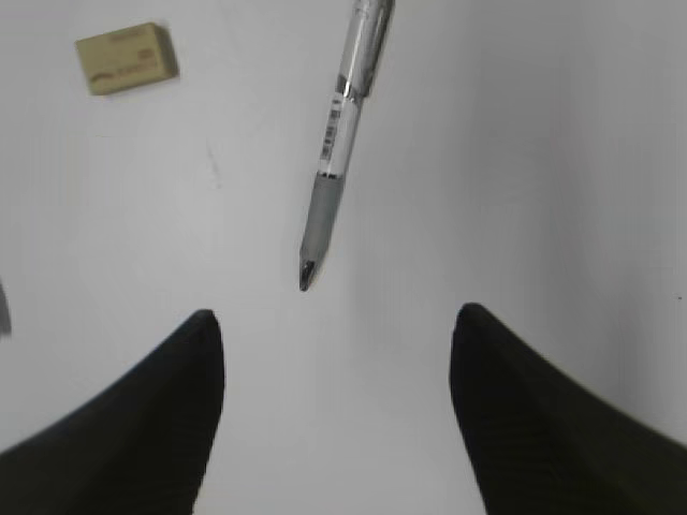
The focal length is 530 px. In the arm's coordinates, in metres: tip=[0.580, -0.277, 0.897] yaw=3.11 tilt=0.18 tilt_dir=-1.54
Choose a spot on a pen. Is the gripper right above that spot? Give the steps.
Pen: at (368, 26)
Going straight down, the gripper lands at: (338, 231)
Gap right in the picture ≈ 0.011 m
Gap up in the picture ≈ 0.083 m
Picture right, in the arm's axes = (cos(yaw), sin(yaw)) = (cos(3.11), sin(3.11)) = (-1.000, 0.032)
Picture up, in the arm's axes = (-sin(yaw), cos(yaw)) = (-0.032, -1.000)
Move = gap right × picture right + gap up × picture up = 0.011 × (-1.000, 0.032) + 0.083 × (-0.032, -1.000) = (-0.014, -0.083) m
Goal = tip + move = (0.580, -0.277) + (-0.014, -0.083) = (0.566, -0.360) m
Length of the move = √((-0.014)² + (-0.083)²) = 0.084 m
Lined up (within 0.02 m)? 0.084 ≥ 0.02, so no
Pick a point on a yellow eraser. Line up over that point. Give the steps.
Yellow eraser: at (134, 56)
Going straight down, the gripper lands at: (338, 231)
Gap right in the picture ≈ -0.078 m
Gap up in the picture ≈ 0.072 m
Picture right, in the arm's axes = (cos(yaw), sin(yaw)) = (cos(3.11), sin(3.11)) = (-1.000, 0.032)
Picture up, in the arm's axes = (-sin(yaw), cos(yaw)) = (-0.032, -1.000)
Move = gap right × picture right + gap up × picture up = -0.078 × (-1.000, 0.032) + 0.072 × (-0.032, -1.000) = (0.076, -0.074) m
Goal = tip + move = (0.580, -0.277) + (0.076, -0.074) = (0.656, -0.351) m
Length of the move = √(0.076² + (-0.074)²) = 0.106 m
Lined up already (within 0.02 m)? 0.106 ≥ 0.02, so no
